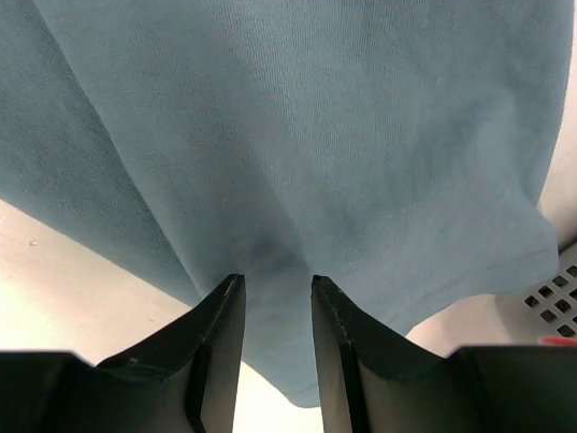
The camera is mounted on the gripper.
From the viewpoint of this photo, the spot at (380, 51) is 13.1 centimeters away.
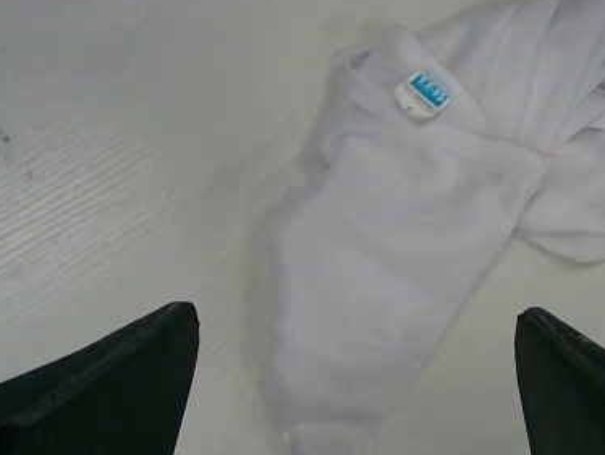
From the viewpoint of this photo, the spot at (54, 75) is 35.4 centimeters away.
